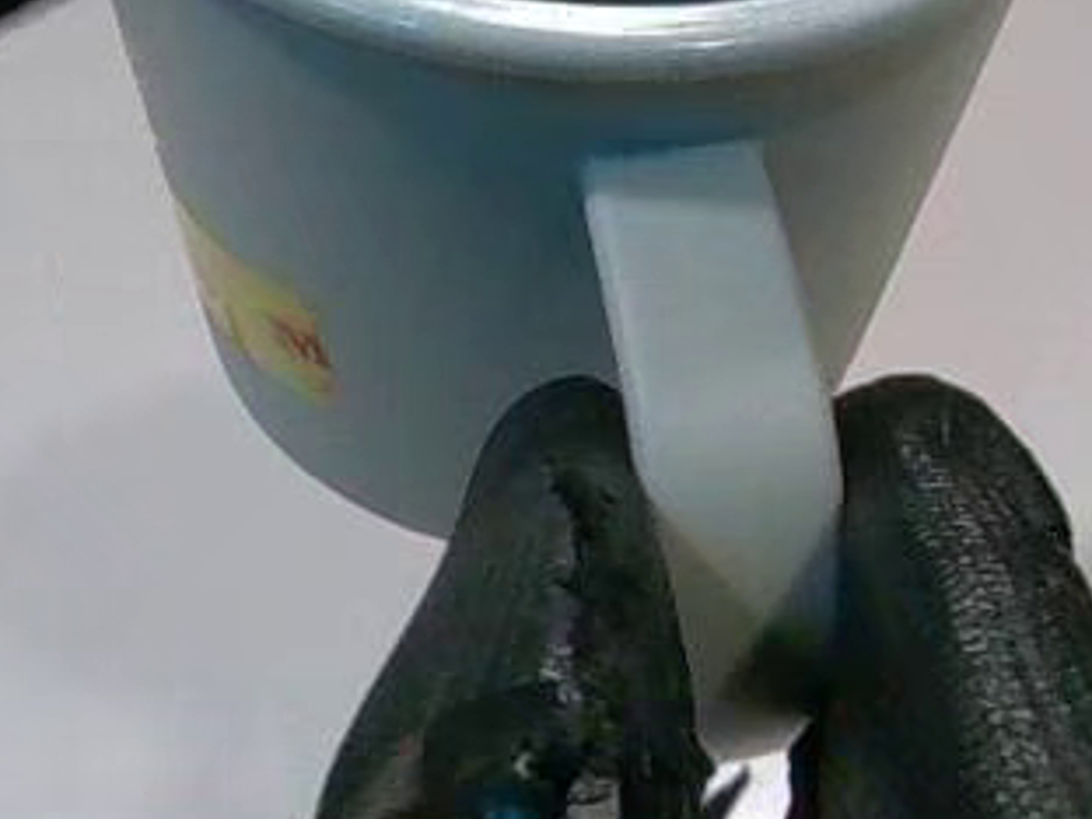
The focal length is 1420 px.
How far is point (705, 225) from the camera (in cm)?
8.7
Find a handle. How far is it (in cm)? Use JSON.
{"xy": [729, 397], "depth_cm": 8.1}
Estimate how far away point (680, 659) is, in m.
0.072
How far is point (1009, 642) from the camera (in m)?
0.066
